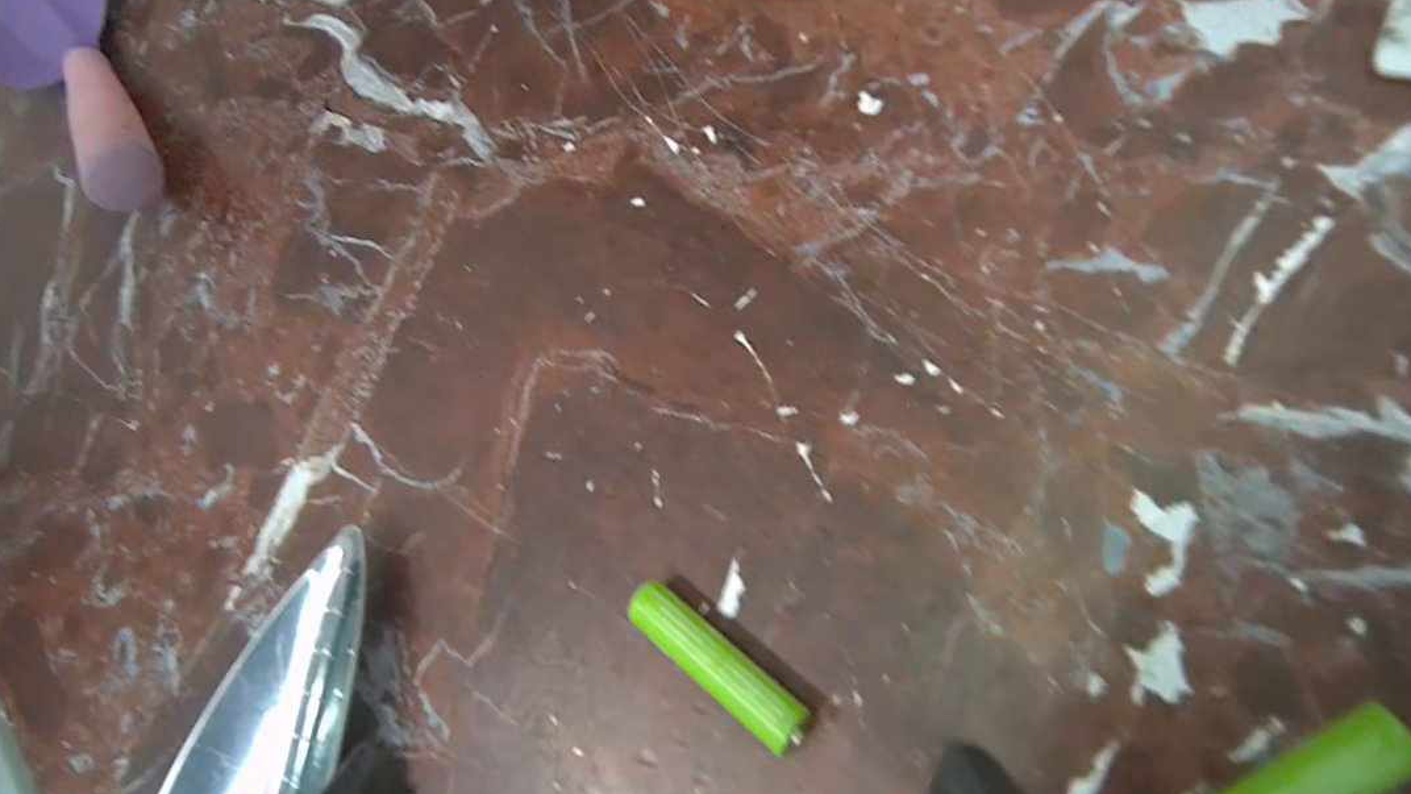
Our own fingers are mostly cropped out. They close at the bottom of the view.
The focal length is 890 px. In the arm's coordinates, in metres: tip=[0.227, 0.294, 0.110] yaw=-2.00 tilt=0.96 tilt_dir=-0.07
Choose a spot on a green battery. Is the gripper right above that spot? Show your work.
Green battery: pixel (1361, 757)
Going straight down, the gripper lands at: (877, 739)
Offset right in the image ≈ 0.077 m
Offset up in the image ≈ -0.001 m
Image right, in the arm's axes = (cos(yaw), sin(yaw)) = (cos(-2.00), sin(-2.00)) = (-0.416, -0.909)
Image up, in the arm's axes = (-sin(yaw), cos(yaw)) = (0.909, -0.416)
Move = offset right × image right + offset up × image up = 0.077 × (-0.416, -0.909) + (-0.001) × (0.909, -0.416) = (-0.033, -0.070) m
New position = tip + move = (0.227, 0.294) + (-0.033, -0.070) = (0.194, 0.224) m
Distance to move = √((-0.033)² + (-0.070)²) = 0.077 m
Lined up (within 0.02 m)? 0.077 ≥ 0.02, so no
